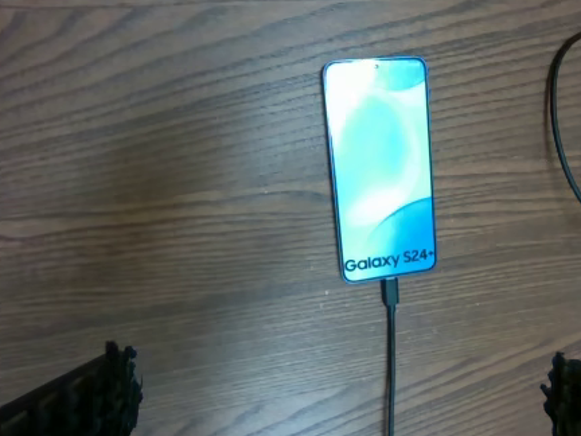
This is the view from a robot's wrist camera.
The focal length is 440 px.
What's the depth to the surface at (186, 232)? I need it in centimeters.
31.1

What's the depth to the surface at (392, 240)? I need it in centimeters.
31.9

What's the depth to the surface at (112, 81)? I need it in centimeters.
29.2

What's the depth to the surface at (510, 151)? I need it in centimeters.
32.8

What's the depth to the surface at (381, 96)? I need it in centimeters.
30.1

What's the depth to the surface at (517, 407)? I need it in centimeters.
36.6

